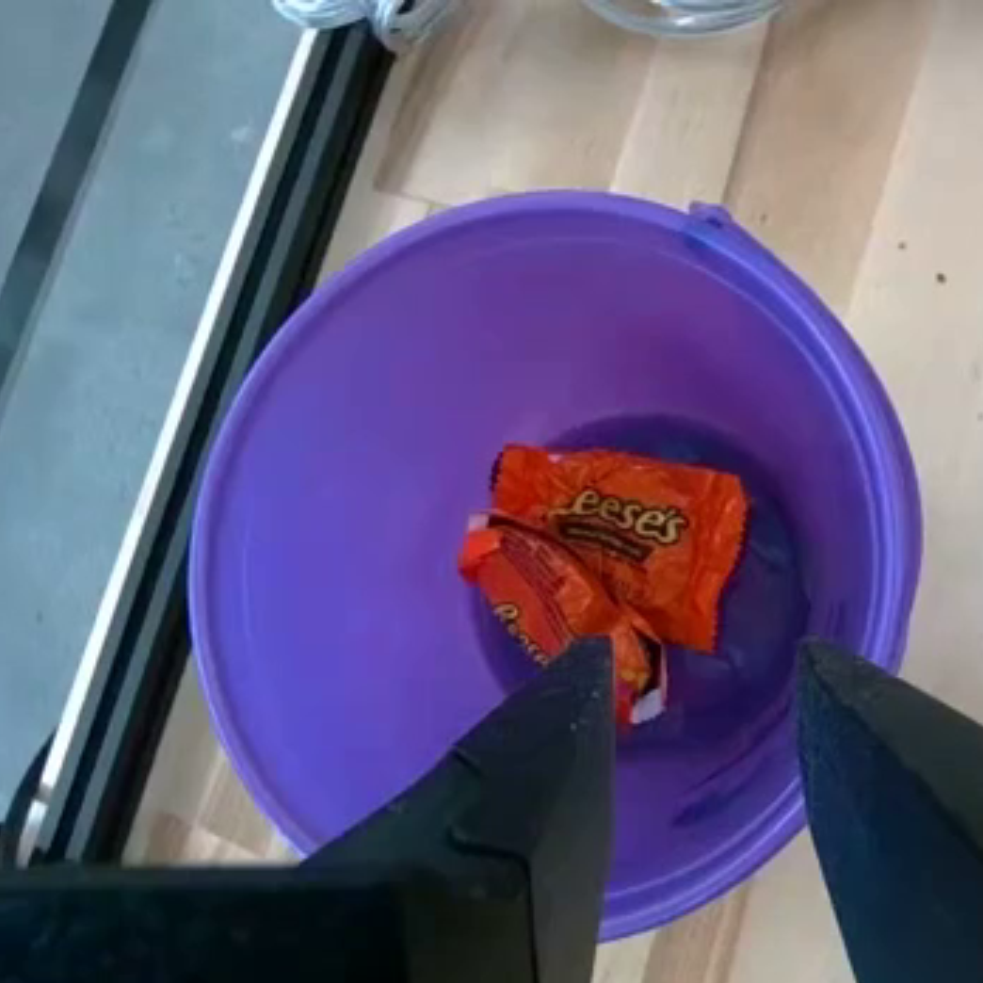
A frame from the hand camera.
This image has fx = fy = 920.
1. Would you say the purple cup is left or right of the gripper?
left
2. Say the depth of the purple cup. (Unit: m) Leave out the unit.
0.230
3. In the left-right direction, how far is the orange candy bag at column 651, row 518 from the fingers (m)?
0.003 left
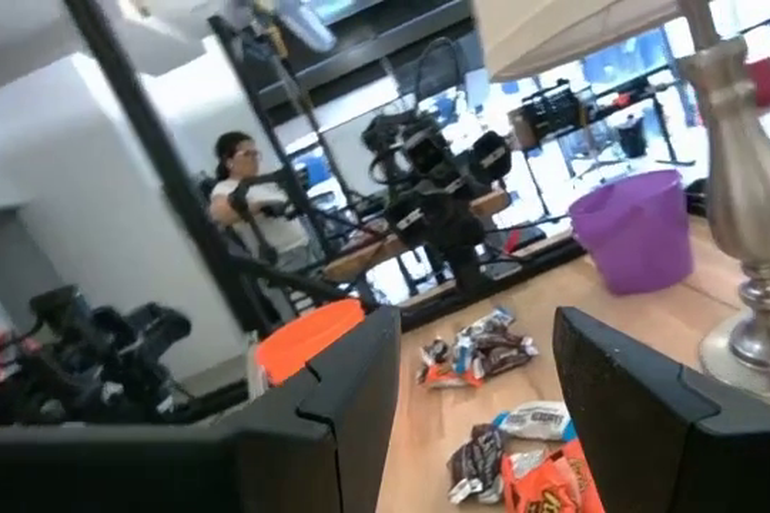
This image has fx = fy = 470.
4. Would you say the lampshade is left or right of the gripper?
right
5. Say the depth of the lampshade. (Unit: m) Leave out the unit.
0.227
